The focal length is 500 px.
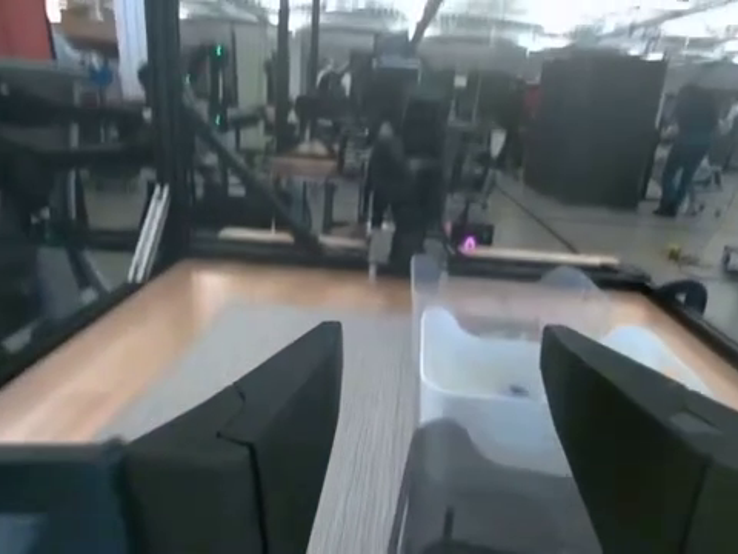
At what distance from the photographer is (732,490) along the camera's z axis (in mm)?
53

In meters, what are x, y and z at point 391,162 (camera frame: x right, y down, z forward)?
(0.028, -0.140, 0.611)

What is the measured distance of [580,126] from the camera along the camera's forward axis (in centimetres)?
429.7

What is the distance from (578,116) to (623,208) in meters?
0.940

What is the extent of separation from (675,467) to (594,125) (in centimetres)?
482.9

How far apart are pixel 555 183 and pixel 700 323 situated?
4165 mm

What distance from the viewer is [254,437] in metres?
0.063

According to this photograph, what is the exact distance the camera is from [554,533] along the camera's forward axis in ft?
0.939

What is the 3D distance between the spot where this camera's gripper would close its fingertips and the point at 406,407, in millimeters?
329

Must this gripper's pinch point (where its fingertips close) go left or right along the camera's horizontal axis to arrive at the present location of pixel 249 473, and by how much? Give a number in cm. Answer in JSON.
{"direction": "left", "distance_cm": 3.0}

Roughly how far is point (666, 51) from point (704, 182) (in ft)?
3.825

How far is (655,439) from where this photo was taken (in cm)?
6.6

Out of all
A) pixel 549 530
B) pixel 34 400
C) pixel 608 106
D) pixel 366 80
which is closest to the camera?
pixel 549 530

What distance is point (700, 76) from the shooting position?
3985 millimetres

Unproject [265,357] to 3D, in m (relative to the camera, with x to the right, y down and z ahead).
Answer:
(-0.101, 0.079, 0.492)

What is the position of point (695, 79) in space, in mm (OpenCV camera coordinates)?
(2729, -1650, 3999)

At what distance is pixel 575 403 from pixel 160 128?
75.9cm

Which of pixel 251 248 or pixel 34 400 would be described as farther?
pixel 251 248

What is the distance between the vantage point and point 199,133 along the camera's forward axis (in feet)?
2.448

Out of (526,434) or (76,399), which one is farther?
(76,399)

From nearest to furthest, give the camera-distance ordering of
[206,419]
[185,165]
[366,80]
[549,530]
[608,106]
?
[206,419]
[549,530]
[366,80]
[185,165]
[608,106]

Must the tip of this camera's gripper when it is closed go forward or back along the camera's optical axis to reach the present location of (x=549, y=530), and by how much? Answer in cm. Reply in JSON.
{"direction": "forward", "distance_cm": 17.8}

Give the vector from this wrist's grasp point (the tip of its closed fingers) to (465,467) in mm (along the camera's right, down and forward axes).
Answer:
(42, 95, 187)

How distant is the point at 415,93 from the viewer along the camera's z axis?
616 millimetres

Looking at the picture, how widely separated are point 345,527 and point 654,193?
488.5 centimetres

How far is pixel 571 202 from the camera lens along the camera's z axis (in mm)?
4521

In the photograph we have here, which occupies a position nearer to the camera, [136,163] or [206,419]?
[206,419]
